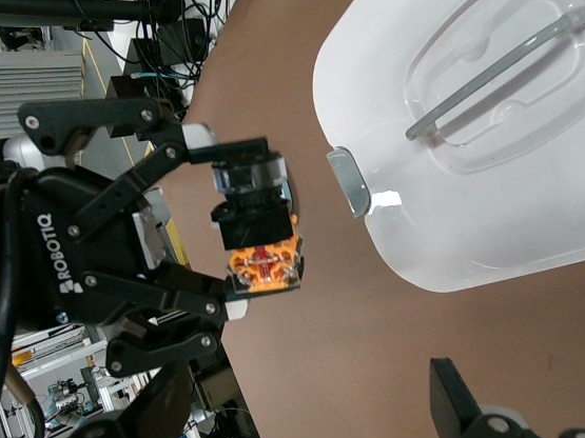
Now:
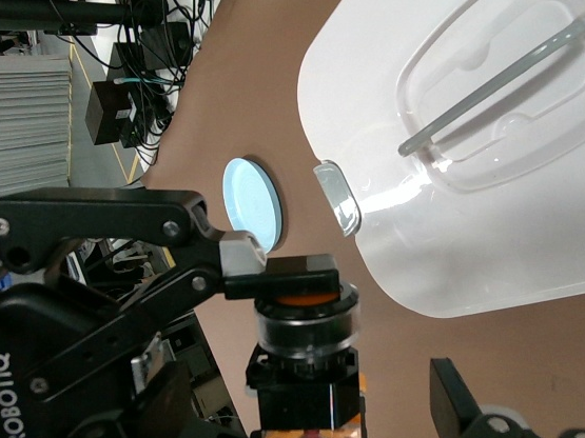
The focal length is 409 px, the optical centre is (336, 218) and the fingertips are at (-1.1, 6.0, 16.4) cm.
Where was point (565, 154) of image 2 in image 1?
[555, 136]
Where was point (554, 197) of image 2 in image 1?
[546, 176]
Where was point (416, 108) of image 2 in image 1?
[423, 97]
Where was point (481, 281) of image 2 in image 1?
[479, 255]
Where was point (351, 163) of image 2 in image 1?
[362, 149]
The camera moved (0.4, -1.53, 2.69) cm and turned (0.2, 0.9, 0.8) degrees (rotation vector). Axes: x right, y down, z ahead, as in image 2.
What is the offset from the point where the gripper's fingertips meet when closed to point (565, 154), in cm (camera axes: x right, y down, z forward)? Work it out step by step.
Same point in image 1: (555, 136)
Lens distortion: small
Corrected for the turn = (555, 136) rotated by (-0.2, -0.9, -0.8) degrees = (546, 135)
Disparity in x = 546 − 565 = -19 px
Pixels from centre = 546 − 336 = 210 px
Depth = (focal length × move right − pixels from centre × move ahead) ÷ disparity = (409 × 0.4 − 210 × 2.69) ÷ (-19) = (163.6 − 564.9) ÷ (-19) = -401.3 ÷ (-19) = 21.1 cm
Right of the camera = (x − centre x) × depth ÷ focal length = (565 − 336) × 21.1 ÷ 409 = 11.8 cm
Down from the camera = (y − centre y) × depth ÷ focal length = (154 − 218) × 21.1 ÷ 409 = -3.3 cm
From the fingertips = (right, down, depth) − fingertips = (11.8, -3.3, 21.1) − (-1.1, 6.0, 16.4) = (12.9, -9.3, 4.7) cm
Between the fingers? no
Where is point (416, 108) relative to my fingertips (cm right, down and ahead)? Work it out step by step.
Same point in image 1: (423, 97)
Lens distortion: small, but there's too little parallax to triangulate reliably
Depth ≈ 26.7 cm
Right of the camera = (x − centre x) × depth ÷ focal length = (416 − 336) × 26.7 ÷ 409 = 5.2 cm
Down from the camera = (y − centre y) × depth ÷ focal length = (108 − 218) × 26.7 ÷ 409 = -7.2 cm
From the fingertips = (right, down, depth) − fingertips = (5.2, -7.2, 26.7) − (-1.1, 6.0, 16.4) = (6.3, -13.2, 10.3) cm
Between the fingers? no
